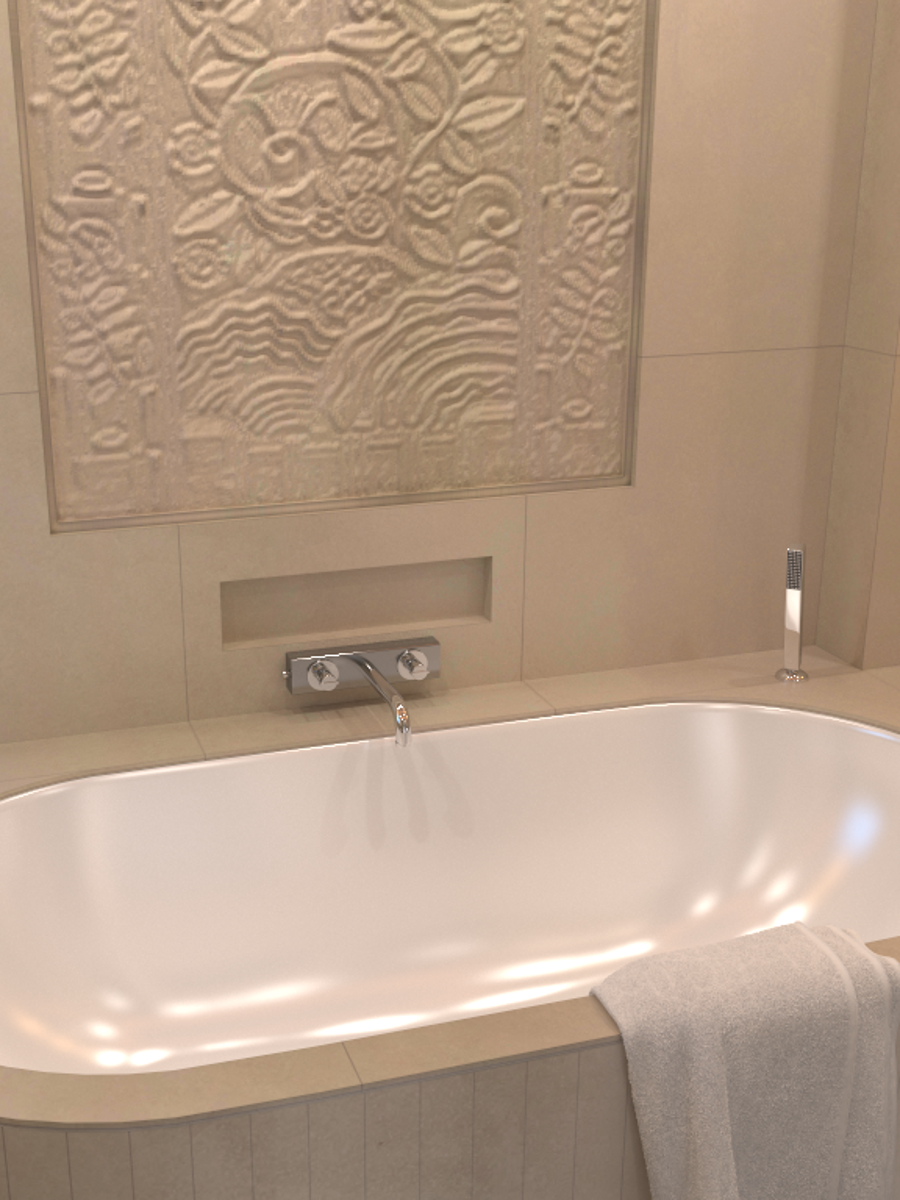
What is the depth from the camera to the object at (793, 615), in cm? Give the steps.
Opposite edges: (802, 550), (790, 681)
True span parallel to the image plane ≈ 24.5 cm
Span in pixels = sqrt((802 - 790)^2 + (681 - 550)^2) = 132 px
Focal length ≈ 1390 px
Depth = focal length * true span / span in pixels = 1390 * 24.5 / 132 = 258.0 cm
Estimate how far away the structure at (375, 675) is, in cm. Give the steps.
Opposite edges: (284, 672), (438, 672)
True span parallel to the image plane ≈ 26.9 cm
Span in pixels = 438 - 284 = 154 px
Depth = focal length * true span / span in pixels = 1390 * 26.9 / 154 = 242.8 cm
